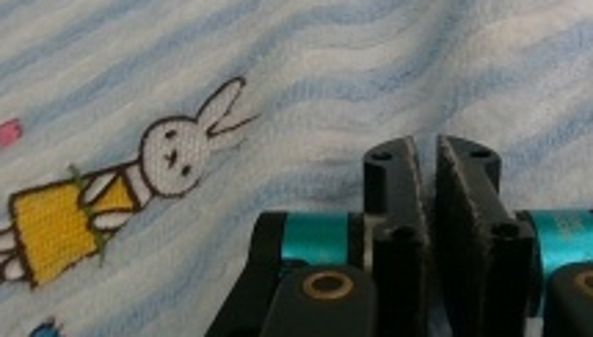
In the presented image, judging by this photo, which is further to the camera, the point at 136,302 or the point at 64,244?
the point at 64,244

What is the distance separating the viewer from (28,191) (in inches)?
6.38

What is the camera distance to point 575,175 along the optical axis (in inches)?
4.90

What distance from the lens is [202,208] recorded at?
0.15 m

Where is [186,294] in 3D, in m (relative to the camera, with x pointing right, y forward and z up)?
(-0.022, 0.126, -0.026)

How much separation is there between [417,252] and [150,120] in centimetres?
10.4

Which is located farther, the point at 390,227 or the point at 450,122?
the point at 450,122

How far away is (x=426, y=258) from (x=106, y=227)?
0.325ft

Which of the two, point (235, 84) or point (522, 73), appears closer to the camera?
point (522, 73)

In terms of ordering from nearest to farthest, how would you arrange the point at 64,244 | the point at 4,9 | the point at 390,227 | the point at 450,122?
the point at 390,227
the point at 450,122
the point at 64,244
the point at 4,9

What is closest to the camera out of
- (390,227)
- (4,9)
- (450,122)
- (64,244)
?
(390,227)

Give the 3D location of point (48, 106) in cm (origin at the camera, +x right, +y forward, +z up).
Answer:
(-6.7, 17.2, 1.7)

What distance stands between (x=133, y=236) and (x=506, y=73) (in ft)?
0.32

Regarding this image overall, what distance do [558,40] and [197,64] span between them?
3.71 inches

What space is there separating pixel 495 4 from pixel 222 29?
74 millimetres

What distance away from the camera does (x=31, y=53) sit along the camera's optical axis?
18.2 centimetres

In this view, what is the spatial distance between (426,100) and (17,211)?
10.6 centimetres

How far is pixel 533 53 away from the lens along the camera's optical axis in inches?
5.41

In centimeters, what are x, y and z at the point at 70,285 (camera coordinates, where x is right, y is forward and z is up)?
(-5.3, 14.9, -2.8)

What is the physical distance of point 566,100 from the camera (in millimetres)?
134

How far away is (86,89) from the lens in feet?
0.56

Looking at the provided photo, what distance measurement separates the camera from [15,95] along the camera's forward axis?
0.18m

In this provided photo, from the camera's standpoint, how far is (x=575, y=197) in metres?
0.12
